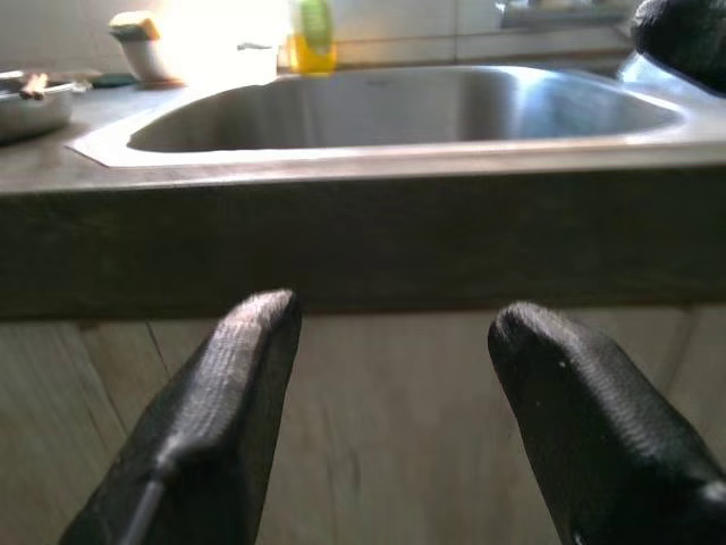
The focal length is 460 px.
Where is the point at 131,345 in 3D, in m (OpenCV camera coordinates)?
(-0.155, 0.051, 0.302)

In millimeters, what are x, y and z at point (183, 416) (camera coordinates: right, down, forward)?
(-24, 19, 60)

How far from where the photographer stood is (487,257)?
239 mm

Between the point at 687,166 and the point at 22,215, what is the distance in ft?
1.080

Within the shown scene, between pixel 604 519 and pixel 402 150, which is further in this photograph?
pixel 402 150

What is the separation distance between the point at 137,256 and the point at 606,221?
0.242m

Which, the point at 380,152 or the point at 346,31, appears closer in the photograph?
the point at 380,152

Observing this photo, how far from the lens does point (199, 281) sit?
0.252 m

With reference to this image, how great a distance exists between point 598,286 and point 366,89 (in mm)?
517

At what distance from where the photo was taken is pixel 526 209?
0.227 m

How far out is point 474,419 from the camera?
331 mm

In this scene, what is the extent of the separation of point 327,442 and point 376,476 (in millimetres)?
54

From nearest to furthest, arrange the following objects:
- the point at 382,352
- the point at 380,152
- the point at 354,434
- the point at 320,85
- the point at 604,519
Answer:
the point at 604,519 < the point at 380,152 < the point at 382,352 < the point at 354,434 < the point at 320,85

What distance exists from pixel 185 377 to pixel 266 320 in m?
0.018

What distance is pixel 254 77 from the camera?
0.650 metres

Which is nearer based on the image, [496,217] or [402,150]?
[496,217]

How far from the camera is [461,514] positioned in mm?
389

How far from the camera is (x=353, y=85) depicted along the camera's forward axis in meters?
0.669

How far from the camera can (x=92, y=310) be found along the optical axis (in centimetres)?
26.6

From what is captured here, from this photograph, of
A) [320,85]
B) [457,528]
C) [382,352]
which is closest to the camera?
[382,352]

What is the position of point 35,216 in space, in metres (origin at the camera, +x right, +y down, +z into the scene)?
(-0.171, -0.026, 0.237)

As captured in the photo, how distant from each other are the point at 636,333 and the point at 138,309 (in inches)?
11.83

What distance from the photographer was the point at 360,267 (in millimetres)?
244
